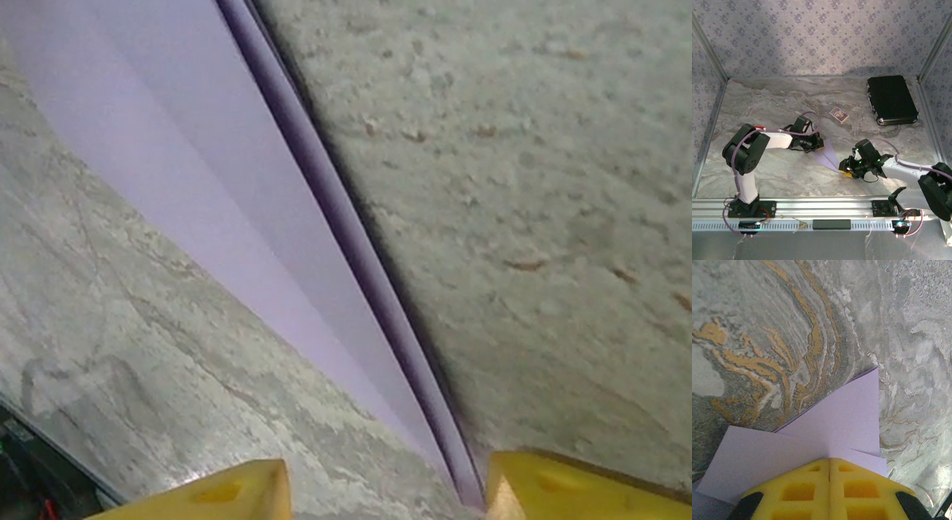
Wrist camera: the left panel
gripper tip distance to the plane @ (145, 120):
3.3 inches
